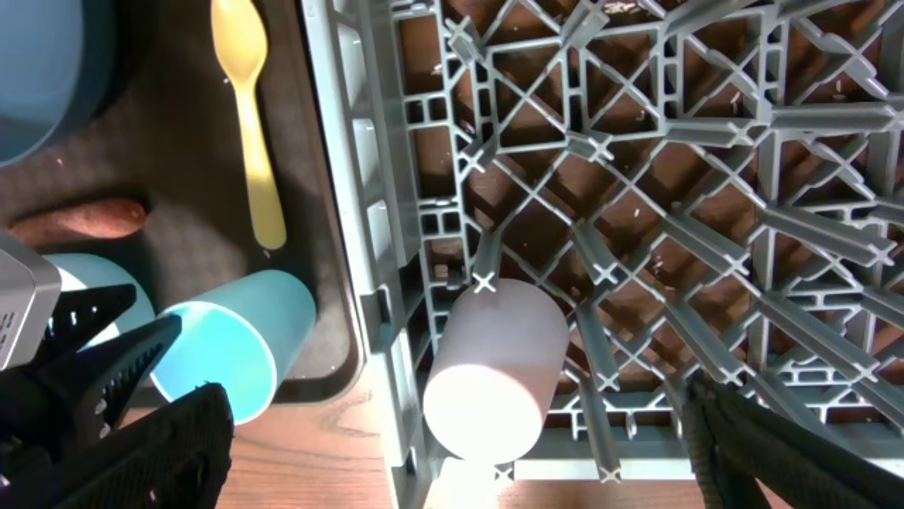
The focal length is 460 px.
**Question:** is the dark blue bowl @ 58,33 farther than 220 millimetres from the gripper fingertips, measured straight-line? (yes/no)
**Answer:** yes

**Question:** In the photo, does the spoon @ 240,36 lie right or left of the dark blue bowl @ 58,33?
**Answer:** right

**Question:** The gripper should steer clear of the spoon @ 240,36. Does that mean moving down or up in the image?
**Answer:** down

